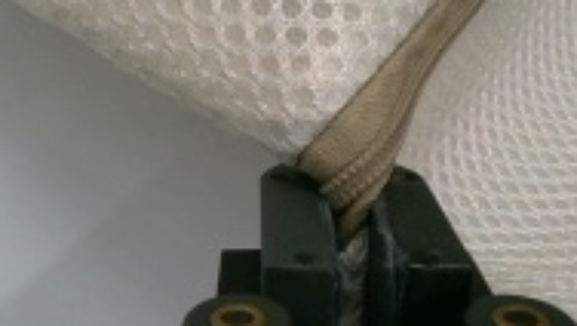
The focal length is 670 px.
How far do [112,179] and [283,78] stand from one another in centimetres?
6.4

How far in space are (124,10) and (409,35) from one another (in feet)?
0.173

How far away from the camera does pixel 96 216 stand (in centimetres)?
14.2

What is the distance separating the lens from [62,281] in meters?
0.134

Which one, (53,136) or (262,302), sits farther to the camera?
(53,136)

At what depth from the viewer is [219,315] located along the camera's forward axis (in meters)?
0.074

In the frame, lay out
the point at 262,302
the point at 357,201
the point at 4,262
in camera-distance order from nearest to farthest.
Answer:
the point at 262,302
the point at 357,201
the point at 4,262

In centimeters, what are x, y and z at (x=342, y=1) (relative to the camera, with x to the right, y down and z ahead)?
(0.8, -2.4, 10.1)

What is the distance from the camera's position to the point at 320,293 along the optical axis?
7.9 centimetres

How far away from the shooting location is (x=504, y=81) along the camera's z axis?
16.7 cm

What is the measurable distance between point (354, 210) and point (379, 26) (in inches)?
1.12

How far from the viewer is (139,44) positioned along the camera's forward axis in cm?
12.5

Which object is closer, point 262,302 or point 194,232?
point 262,302

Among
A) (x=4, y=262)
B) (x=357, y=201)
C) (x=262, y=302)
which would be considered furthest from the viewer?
(x=4, y=262)

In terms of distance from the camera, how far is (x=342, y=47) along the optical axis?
0.328 ft

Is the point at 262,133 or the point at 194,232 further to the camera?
the point at 194,232

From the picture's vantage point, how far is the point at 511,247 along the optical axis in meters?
0.136

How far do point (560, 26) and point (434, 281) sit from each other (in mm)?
124

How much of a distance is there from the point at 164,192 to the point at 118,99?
0.085ft

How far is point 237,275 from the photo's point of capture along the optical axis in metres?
0.088

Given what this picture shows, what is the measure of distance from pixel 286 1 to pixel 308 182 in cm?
2.7

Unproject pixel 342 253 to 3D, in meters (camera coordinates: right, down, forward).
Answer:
(0.008, 0.014, 0.099)

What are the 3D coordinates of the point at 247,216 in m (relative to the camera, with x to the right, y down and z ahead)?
(-0.009, 0.012, 0.148)
